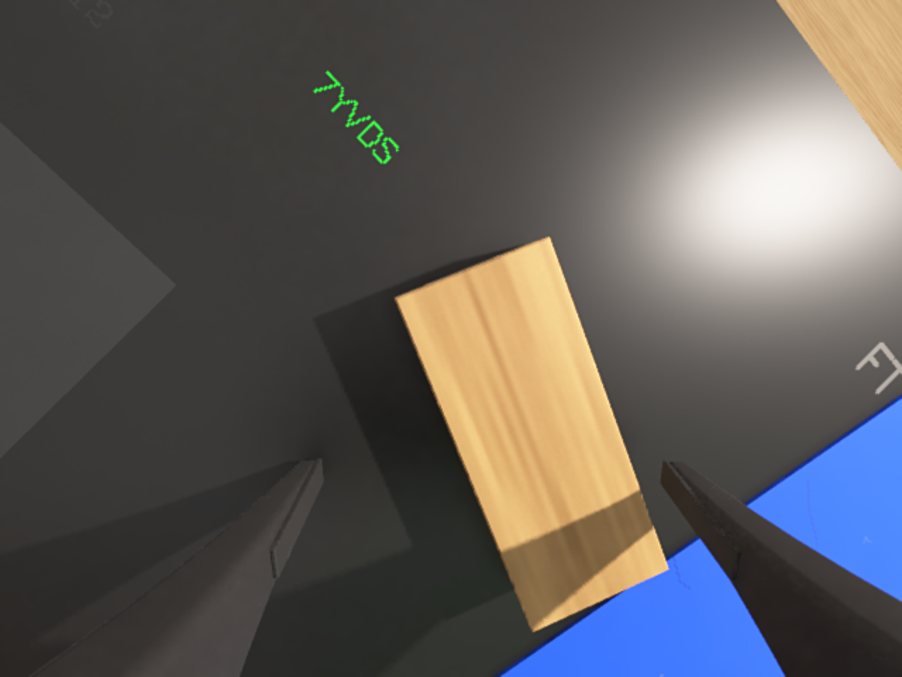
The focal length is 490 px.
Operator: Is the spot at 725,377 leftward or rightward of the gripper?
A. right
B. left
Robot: A.
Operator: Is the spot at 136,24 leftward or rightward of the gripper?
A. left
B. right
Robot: A.
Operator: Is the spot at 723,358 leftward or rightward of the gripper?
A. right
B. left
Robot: A.
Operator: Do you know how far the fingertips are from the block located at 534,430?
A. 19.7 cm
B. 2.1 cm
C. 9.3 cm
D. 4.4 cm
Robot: B.
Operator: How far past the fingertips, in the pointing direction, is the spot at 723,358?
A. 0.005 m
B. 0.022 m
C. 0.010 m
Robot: B.
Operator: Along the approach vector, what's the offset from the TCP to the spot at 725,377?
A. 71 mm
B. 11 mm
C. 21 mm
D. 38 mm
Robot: C.
